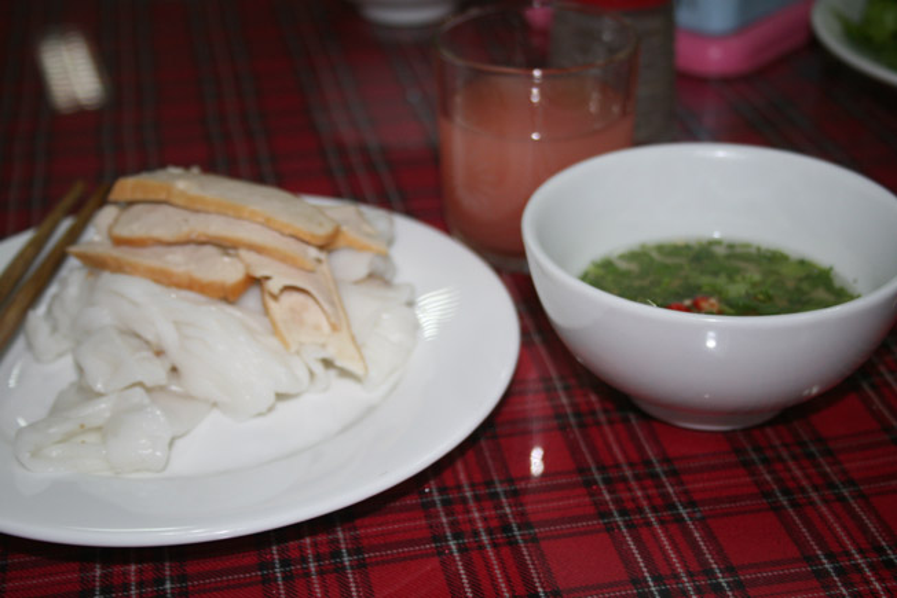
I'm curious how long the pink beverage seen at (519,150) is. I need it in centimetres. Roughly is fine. My estimate is 7 cm.
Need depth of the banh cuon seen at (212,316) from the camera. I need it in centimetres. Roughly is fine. I'd say 44 cm.
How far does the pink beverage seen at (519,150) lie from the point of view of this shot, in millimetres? Maybe 492 mm.
